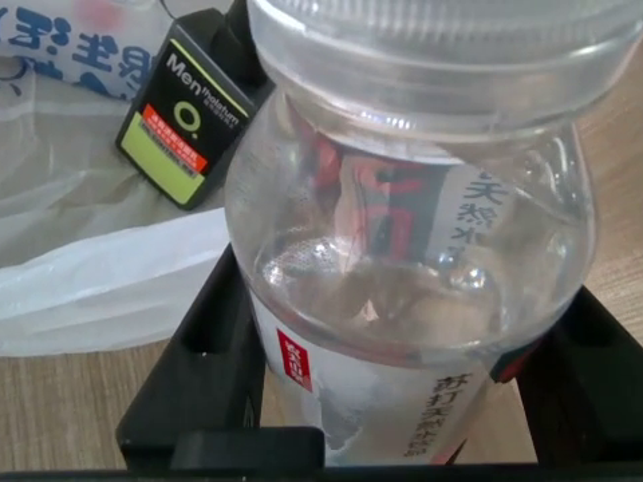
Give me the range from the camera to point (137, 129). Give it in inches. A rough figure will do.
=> 10 inches from the camera.
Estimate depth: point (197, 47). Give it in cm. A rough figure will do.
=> Estimated at 21 centimeters.
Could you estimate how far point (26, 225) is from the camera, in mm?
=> About 211 millimeters from the camera.
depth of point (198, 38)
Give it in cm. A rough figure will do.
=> Roughly 21 centimeters.
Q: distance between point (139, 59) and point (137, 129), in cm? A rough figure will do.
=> approx 6 centimeters
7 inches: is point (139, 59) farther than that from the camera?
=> Yes
